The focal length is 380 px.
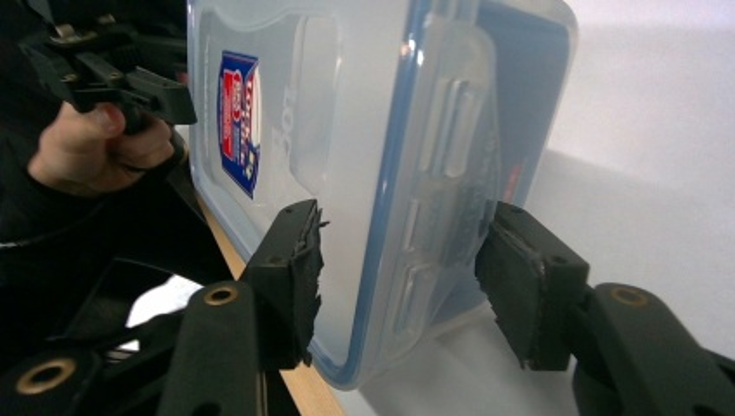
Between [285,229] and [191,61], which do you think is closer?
[285,229]

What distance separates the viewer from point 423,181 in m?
0.080

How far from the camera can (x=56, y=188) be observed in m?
0.298

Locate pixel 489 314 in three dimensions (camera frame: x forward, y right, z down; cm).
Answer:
(14.9, 4.9, 4.2)

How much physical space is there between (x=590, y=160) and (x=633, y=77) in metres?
0.040

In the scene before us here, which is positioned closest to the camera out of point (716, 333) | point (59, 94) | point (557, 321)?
point (557, 321)

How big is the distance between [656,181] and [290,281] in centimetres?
13.5

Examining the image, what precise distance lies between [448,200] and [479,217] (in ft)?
0.044

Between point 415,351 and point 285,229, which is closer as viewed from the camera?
point 285,229

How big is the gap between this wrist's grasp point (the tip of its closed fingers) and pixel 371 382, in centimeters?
9.1

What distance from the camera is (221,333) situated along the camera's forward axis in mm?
54

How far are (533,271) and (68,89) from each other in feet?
0.828

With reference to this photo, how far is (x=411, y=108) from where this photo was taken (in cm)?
7.2

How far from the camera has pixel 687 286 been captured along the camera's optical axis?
0.380 ft

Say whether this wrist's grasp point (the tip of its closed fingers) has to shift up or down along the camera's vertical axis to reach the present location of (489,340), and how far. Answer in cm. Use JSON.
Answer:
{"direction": "down", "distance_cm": 4.5}

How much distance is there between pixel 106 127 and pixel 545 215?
259 millimetres

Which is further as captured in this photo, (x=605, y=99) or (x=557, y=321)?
(x=605, y=99)

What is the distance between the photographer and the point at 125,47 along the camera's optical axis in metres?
0.250

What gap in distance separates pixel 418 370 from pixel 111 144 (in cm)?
26.9

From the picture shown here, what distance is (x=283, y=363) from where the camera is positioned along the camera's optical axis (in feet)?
0.245

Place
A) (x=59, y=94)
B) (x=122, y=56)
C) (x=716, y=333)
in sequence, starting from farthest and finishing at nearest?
(x=122, y=56)
(x=59, y=94)
(x=716, y=333)

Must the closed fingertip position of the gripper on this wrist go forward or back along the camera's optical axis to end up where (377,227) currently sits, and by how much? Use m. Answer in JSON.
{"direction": "back", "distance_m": 0.030}

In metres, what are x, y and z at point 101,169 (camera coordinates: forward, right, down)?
(0.286, -0.203, -0.030)

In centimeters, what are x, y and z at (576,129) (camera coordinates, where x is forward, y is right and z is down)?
(15.8, 8.8, -3.3)

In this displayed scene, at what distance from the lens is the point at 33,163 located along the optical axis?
11.17 inches

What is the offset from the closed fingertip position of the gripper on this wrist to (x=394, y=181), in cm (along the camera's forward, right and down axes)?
(-3.5, -0.3, -1.2)

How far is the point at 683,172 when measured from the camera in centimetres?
12.9
